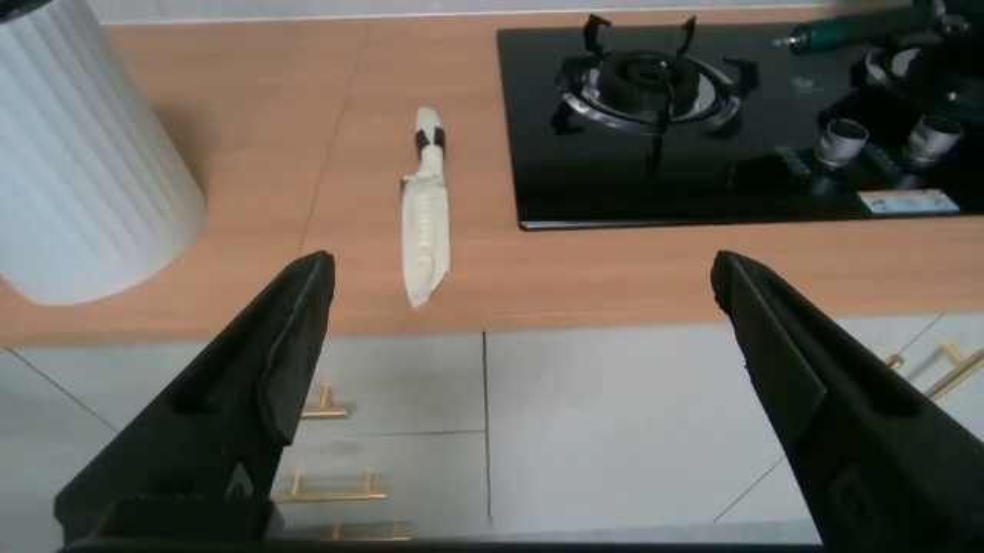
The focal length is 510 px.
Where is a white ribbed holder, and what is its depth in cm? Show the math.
Pixel: (100, 192)
Edges: (103, 29), (103, 297)
Size in the image = 297 - 29 = 268 px
Real size: about 20.4 cm
Depth = focal length * real size / size in the image = 510 * 20.4 / 268 = 38.8 cm
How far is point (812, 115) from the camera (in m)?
0.579
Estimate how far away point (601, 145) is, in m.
0.547
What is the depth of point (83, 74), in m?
0.334
